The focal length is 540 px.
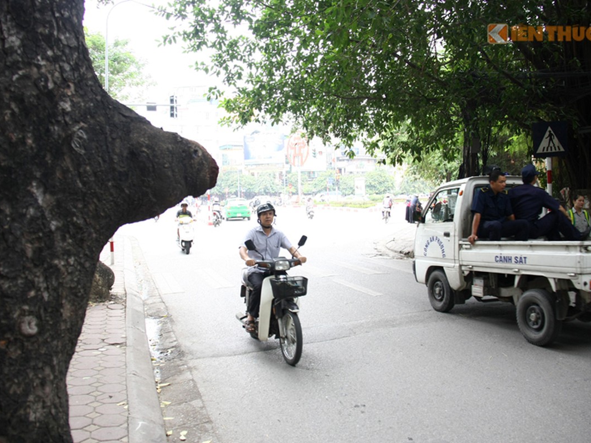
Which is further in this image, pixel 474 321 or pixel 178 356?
pixel 474 321

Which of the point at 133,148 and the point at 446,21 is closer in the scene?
the point at 133,148

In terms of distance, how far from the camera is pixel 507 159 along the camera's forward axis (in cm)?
1847

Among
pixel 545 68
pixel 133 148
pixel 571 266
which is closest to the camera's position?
pixel 133 148

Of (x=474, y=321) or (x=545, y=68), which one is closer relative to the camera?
(x=474, y=321)

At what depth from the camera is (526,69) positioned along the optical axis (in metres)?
11.0

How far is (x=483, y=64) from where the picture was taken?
992 cm

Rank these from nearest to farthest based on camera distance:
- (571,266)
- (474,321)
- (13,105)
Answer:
(13,105), (571,266), (474,321)

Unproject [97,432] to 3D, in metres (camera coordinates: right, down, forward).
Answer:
(-1.31, 1.39, 3.53)

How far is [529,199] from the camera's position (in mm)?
6292

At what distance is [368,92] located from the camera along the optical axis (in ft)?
34.6

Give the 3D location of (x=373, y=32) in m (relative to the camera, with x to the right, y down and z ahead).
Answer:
(1.10, -2.67, 7.57)

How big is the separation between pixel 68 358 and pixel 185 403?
2616 millimetres

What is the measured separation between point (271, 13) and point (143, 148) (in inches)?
366

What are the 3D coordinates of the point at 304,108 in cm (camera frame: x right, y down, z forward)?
(20, -243, 1149)

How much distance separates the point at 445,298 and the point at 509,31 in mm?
4496

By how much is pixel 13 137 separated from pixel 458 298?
6.31 m

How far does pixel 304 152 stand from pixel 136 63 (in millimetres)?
51596

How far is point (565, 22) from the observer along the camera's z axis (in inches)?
347

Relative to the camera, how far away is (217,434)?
3800 mm

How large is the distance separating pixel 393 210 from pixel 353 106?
3665 cm

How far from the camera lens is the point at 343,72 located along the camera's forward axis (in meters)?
8.84

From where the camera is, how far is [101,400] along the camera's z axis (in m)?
4.11
